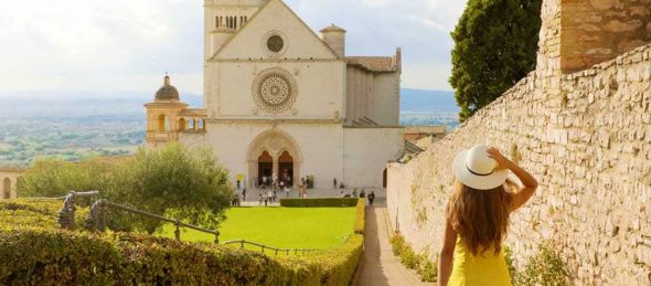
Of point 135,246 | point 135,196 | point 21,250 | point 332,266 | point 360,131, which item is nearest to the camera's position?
point 21,250

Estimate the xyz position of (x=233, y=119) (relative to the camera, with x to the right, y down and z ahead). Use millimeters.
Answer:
(-6286, -1580, 55480)

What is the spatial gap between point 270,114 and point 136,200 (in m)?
28.1

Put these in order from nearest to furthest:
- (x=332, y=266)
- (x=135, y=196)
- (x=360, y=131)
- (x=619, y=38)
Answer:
1. (x=619, y=38)
2. (x=332, y=266)
3. (x=135, y=196)
4. (x=360, y=131)

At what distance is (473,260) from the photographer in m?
4.62

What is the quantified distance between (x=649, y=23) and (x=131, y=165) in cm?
2394

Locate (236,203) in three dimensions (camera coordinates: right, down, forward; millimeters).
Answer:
(-4979, 3405, 45510)

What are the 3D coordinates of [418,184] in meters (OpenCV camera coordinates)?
(2.60, 1.17, 22.54)

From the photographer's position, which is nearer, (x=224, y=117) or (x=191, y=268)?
(x=191, y=268)

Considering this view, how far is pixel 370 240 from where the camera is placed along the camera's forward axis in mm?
29897

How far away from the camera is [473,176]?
180 inches

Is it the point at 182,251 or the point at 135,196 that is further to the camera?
the point at 135,196

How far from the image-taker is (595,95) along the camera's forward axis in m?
6.60

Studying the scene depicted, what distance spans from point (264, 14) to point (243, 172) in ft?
35.2

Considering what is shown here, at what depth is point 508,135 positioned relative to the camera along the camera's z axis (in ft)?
33.7

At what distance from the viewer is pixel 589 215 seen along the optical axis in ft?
21.8

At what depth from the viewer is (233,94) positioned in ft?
181

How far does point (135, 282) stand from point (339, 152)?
49154 millimetres

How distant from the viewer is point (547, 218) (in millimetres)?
7970

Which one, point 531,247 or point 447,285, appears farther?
point 531,247

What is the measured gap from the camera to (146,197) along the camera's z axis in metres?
28.0

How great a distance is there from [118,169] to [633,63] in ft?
83.9

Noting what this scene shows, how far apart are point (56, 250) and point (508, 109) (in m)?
6.79
